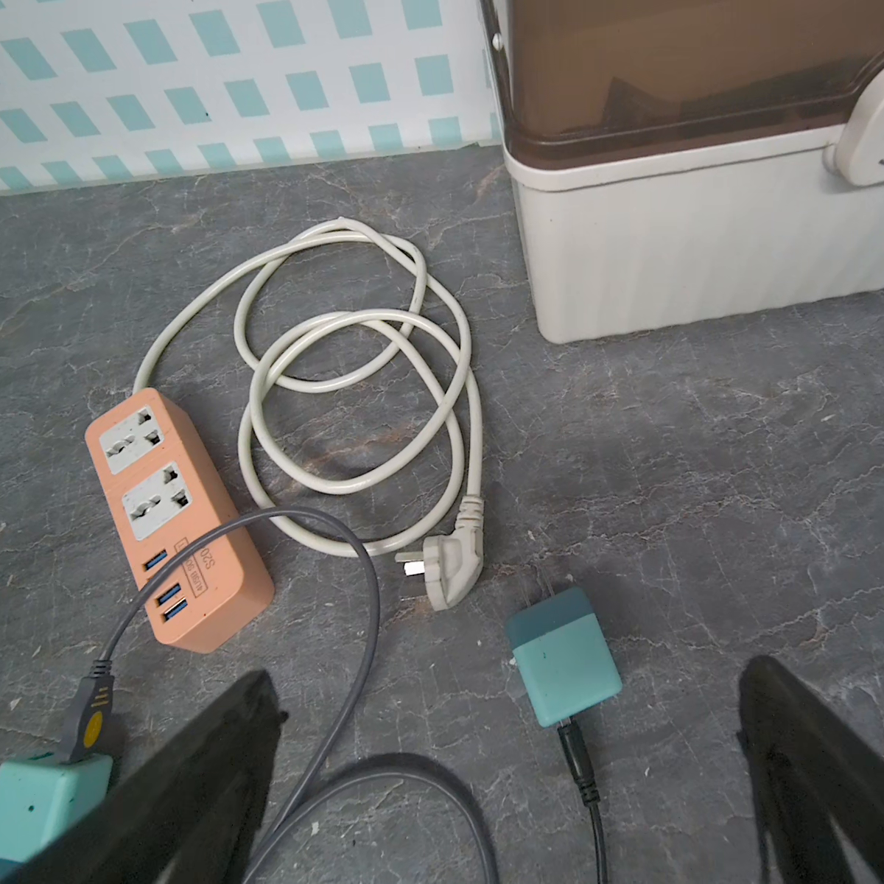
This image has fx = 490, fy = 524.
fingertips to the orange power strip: 27.3 cm
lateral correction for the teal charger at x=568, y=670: right
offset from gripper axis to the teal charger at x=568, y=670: right: 2.9 cm and down: 10.3 cm
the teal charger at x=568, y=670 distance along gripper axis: 9.2 cm
